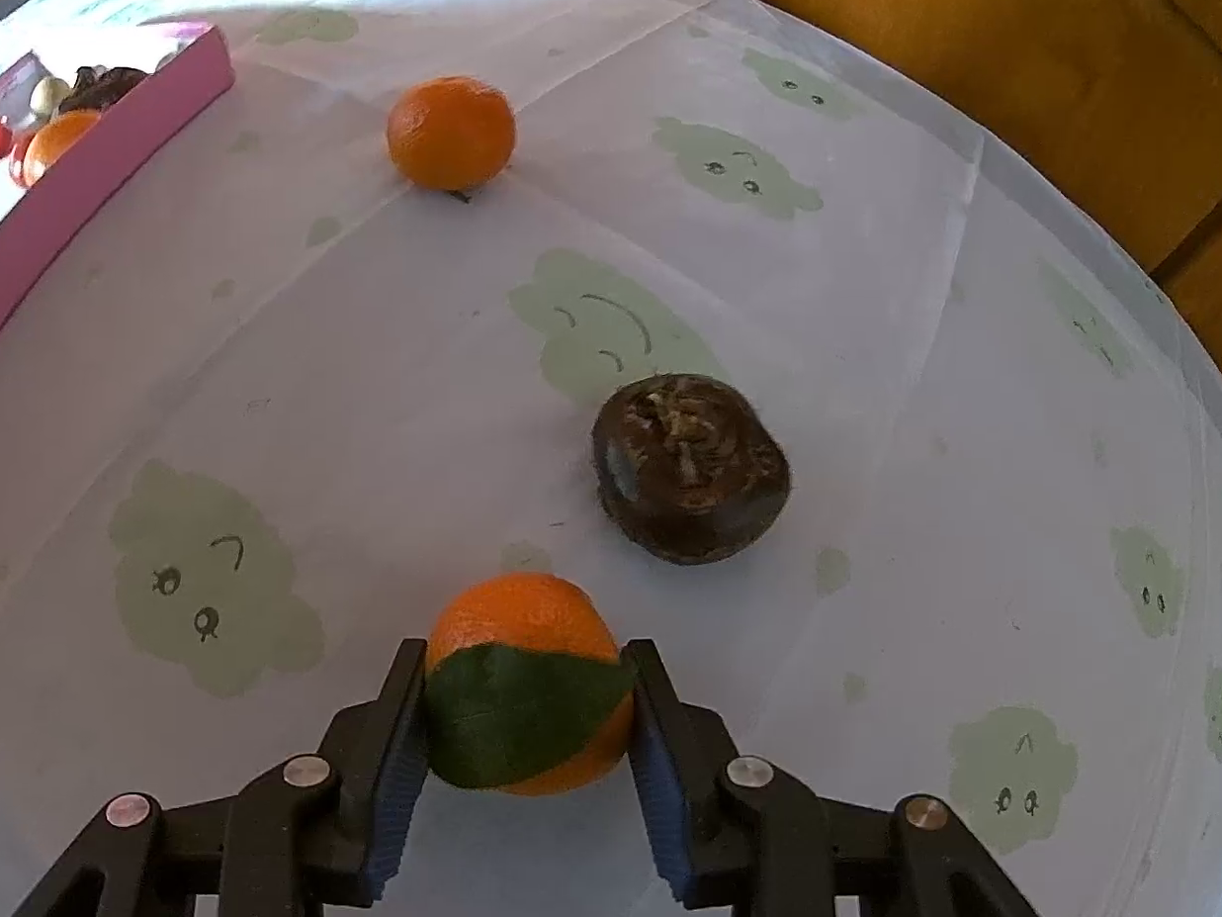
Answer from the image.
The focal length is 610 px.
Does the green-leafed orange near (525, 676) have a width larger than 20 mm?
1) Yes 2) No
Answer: 1
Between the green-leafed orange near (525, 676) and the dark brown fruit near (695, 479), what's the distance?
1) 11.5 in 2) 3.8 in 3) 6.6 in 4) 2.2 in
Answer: 4
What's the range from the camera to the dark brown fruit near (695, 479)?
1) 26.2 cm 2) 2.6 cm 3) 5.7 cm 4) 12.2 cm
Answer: 4
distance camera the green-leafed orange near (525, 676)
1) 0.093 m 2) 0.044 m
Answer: 1
